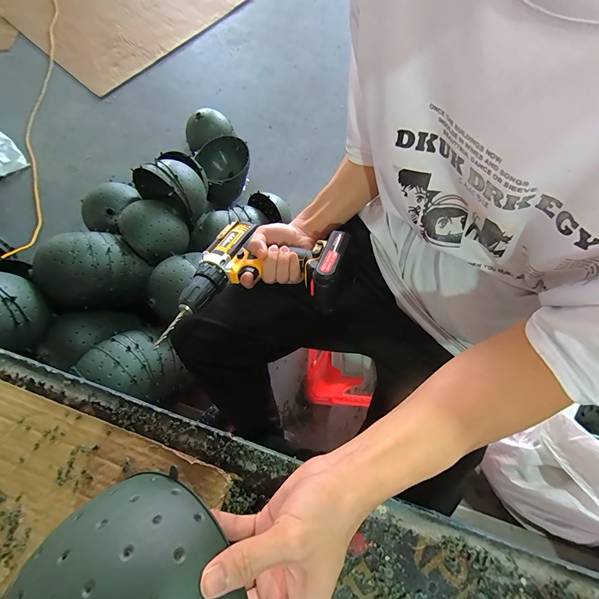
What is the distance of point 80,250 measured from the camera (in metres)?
0.830

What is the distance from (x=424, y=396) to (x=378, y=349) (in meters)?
0.190

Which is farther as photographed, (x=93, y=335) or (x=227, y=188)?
(x=227, y=188)

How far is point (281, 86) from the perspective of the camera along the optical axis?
1610 mm

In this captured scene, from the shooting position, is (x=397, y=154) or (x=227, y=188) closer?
(x=397, y=154)

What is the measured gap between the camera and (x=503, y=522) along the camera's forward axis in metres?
0.825

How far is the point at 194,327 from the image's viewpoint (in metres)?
0.489

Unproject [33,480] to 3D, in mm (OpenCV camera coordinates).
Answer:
(-294, 200, 342)

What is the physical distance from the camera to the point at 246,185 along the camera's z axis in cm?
130.5

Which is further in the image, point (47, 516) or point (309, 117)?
point (309, 117)

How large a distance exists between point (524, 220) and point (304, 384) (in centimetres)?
89.3

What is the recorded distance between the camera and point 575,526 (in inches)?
28.56

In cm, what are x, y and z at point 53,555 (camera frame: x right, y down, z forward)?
(-16.4, 17.1, 20.6)

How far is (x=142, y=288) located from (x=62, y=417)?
61.4 cm

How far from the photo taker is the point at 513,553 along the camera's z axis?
0.300 meters

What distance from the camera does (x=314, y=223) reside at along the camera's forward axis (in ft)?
1.631

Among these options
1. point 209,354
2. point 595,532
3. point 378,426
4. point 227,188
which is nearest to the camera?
point 378,426

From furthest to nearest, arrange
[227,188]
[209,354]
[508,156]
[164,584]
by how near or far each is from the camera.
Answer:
1. [227,188]
2. [209,354]
3. [508,156]
4. [164,584]

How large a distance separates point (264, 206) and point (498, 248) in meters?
1.021

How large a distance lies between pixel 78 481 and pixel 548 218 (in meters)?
0.532

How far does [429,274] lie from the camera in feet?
1.368

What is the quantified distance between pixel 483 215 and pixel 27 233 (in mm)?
2166

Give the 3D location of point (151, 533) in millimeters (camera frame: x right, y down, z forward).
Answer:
(-101, 160, 210)
